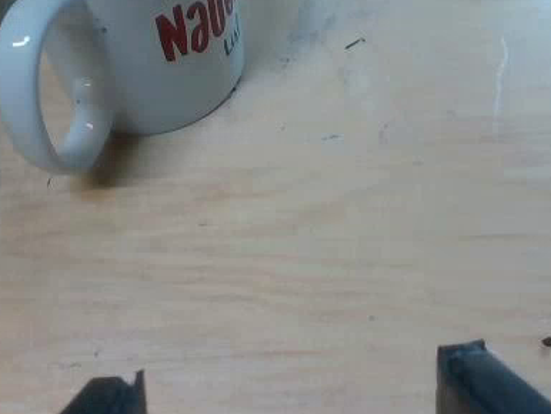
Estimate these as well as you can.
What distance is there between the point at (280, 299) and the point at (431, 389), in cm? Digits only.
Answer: 6.1
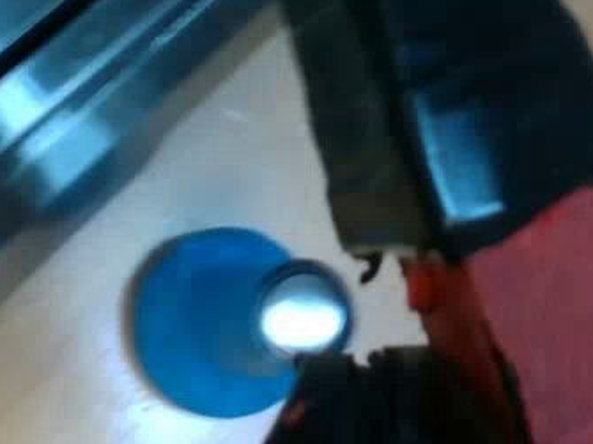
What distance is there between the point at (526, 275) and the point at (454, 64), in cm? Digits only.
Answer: 2.1
